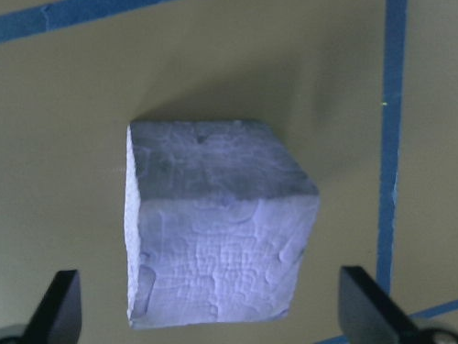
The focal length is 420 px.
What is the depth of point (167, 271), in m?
0.145
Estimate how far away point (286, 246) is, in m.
0.148
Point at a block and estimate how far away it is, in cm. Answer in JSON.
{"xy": [212, 220], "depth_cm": 13.9}
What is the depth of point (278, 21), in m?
0.178
